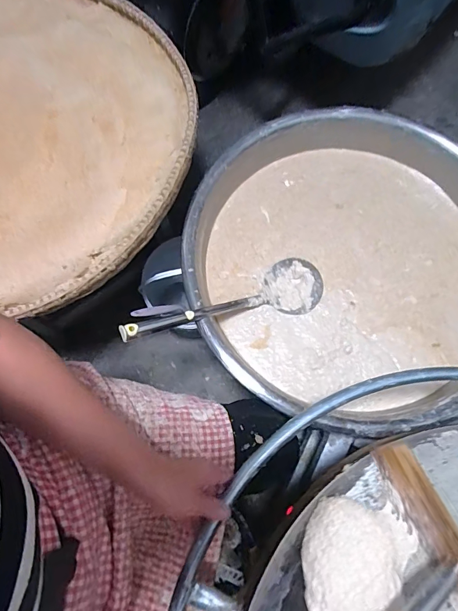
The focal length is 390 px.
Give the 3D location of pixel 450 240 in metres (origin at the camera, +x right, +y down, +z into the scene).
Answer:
(0.426, -0.125, 0.745)

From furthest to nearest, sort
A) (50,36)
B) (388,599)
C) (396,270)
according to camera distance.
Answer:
(50,36) → (396,270) → (388,599)

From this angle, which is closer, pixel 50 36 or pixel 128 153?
pixel 128 153

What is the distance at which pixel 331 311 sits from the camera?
711mm

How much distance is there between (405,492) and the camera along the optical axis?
0.394 metres

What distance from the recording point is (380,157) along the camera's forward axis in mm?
784

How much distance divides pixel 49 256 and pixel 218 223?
312 millimetres

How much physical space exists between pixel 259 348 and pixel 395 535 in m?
0.351

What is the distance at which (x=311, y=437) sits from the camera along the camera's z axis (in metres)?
0.773

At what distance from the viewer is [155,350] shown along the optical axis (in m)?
1.030

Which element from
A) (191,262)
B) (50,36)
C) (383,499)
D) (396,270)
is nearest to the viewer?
(383,499)

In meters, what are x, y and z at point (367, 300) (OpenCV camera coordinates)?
(0.257, -0.009, 0.717)

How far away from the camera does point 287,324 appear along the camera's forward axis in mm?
702

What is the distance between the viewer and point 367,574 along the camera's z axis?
36.9 cm

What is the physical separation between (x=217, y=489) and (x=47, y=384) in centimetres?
22.1

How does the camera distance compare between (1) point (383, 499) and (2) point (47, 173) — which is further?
(2) point (47, 173)

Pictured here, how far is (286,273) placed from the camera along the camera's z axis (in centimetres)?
73.7

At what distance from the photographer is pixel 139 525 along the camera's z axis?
49.4 centimetres

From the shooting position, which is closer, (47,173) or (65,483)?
(65,483)

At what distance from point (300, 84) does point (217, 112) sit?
250 mm

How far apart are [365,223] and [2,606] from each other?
0.746 metres

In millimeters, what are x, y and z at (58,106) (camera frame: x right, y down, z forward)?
(-320, -373, 726)

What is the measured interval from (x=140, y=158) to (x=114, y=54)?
0.948 feet
